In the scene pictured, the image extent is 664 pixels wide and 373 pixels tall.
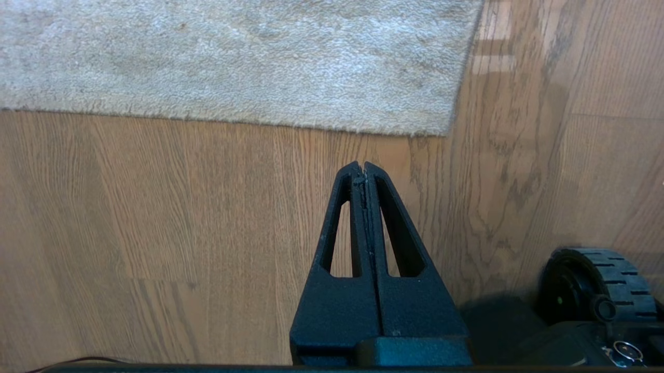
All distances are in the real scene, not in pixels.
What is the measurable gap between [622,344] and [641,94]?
304 mm

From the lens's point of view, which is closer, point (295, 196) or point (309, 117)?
point (309, 117)

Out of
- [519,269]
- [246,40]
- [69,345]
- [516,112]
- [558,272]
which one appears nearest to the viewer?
[246,40]

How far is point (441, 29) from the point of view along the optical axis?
0.379m

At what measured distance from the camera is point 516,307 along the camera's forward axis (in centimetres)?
49.0

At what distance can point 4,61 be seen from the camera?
1.393 ft

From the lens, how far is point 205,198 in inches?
19.80

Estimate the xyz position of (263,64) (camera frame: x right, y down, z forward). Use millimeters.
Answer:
(-84, -160, 407)

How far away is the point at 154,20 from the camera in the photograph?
1.290 feet

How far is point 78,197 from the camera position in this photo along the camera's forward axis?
51.9 cm

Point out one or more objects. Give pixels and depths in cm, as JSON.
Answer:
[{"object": "black robot wheel", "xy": [596, 280], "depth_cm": 41.8}]

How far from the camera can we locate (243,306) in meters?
0.593

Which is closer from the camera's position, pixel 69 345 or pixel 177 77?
pixel 177 77

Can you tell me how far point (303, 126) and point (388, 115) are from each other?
111 millimetres

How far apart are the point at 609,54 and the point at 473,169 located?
8.03 inches

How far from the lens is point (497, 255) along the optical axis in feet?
1.720

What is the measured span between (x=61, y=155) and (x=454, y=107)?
0.564 metres

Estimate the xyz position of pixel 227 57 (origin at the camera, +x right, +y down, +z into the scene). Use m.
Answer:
(-0.127, -0.168, 0.406)
